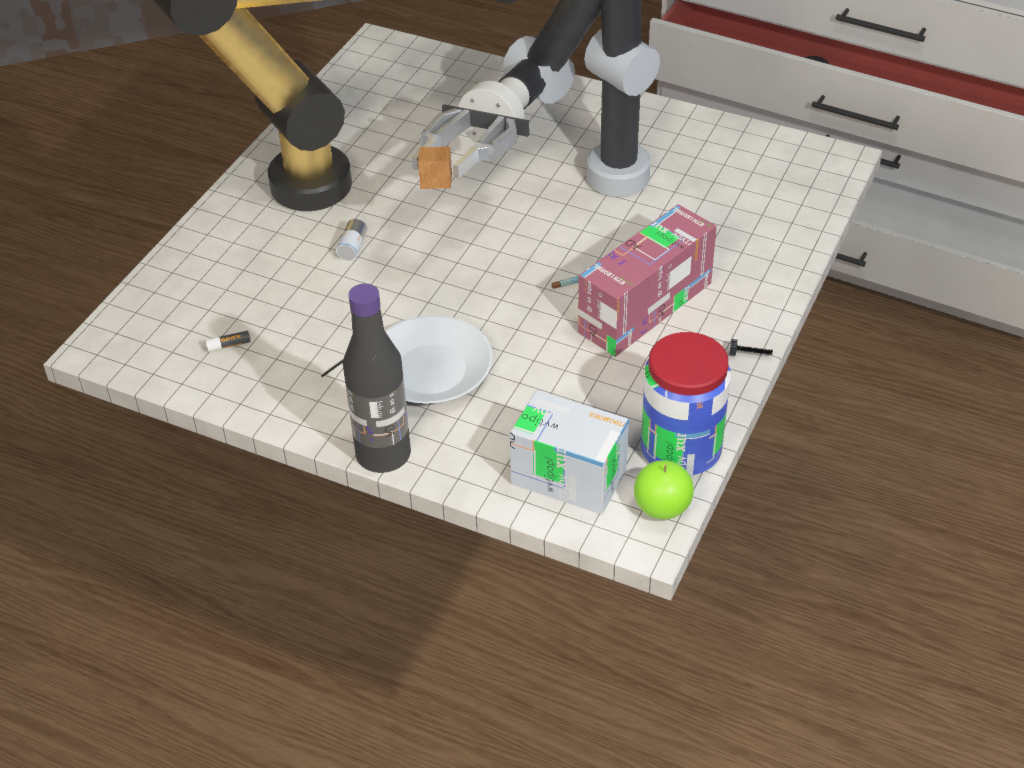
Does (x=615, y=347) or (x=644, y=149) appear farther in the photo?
(x=644, y=149)

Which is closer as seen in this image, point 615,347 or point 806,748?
point 615,347

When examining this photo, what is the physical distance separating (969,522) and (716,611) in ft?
1.666

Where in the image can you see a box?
[645,279]

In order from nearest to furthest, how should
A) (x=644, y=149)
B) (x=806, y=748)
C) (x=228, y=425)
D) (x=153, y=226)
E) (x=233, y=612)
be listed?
1. (x=228, y=425)
2. (x=644, y=149)
3. (x=806, y=748)
4. (x=233, y=612)
5. (x=153, y=226)

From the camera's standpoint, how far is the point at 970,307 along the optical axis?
2930 millimetres

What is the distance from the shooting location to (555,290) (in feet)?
6.031

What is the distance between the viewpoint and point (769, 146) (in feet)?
6.641

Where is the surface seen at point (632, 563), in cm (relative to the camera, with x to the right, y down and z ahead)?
(12.1, 18.1, 155.2)

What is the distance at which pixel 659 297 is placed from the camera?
1762 millimetres

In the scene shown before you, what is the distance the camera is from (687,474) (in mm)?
1571

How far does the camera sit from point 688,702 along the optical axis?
252.8 cm

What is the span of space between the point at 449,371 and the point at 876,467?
1367 mm

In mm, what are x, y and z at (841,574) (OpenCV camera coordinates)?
(577, 334, 2702)

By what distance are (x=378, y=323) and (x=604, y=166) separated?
541 millimetres

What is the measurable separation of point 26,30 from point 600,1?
96.24 inches

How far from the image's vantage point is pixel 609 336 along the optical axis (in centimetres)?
174.3

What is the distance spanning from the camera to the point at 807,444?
9.567ft
